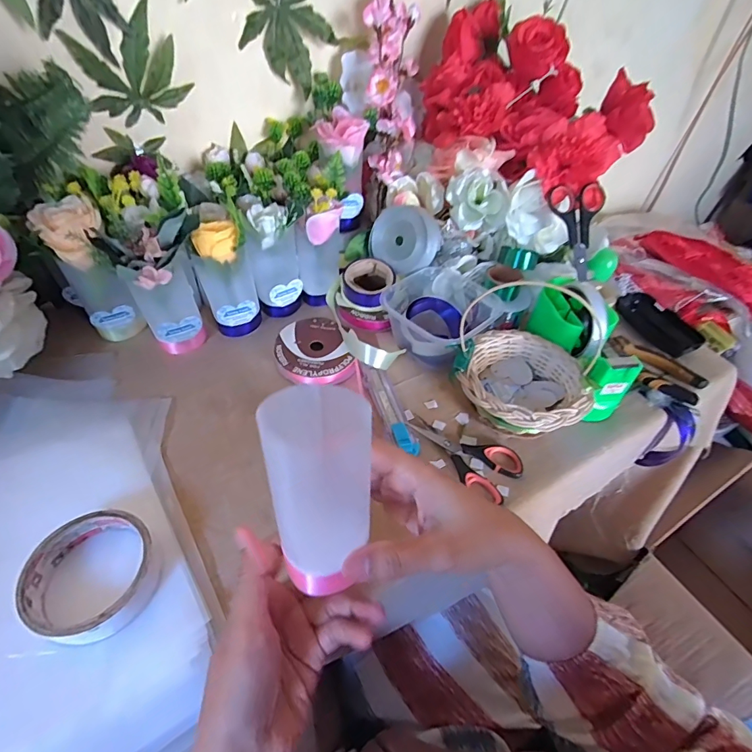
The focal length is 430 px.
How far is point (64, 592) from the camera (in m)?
0.301
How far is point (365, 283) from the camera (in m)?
0.511
